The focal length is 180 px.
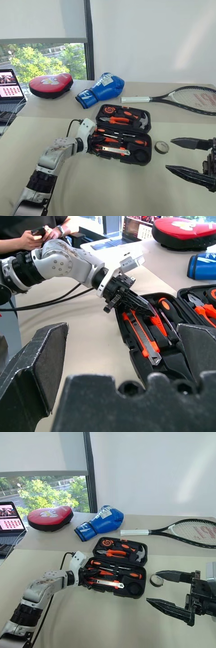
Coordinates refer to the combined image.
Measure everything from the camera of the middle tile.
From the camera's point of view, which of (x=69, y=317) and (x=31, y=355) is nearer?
(x=31, y=355)

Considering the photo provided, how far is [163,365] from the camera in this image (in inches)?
10.90

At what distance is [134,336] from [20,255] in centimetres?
24.8

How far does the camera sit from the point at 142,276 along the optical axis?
1.612 ft

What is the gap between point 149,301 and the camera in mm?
388

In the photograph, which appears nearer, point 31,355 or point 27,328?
point 31,355

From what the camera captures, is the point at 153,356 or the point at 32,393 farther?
the point at 153,356

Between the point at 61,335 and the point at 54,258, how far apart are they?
0.25 m

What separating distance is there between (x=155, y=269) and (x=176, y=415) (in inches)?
20.53

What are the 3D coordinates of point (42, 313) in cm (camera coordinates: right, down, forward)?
(-14.9, -2.4, 40.8)

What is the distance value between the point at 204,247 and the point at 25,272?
0.56 m

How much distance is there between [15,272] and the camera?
0.31 meters

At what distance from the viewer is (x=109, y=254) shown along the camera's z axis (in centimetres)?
62.5

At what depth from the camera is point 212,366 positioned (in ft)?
0.23

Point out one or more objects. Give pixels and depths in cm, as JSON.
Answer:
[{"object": "orange-black knife", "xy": [143, 338], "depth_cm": 31.2}, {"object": "person", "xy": [20, 233], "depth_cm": 90.3}]

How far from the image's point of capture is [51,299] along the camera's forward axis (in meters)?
0.44

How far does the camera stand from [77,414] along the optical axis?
0.140 ft

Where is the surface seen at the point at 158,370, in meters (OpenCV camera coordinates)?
(0.078, 0.071, 0.270)
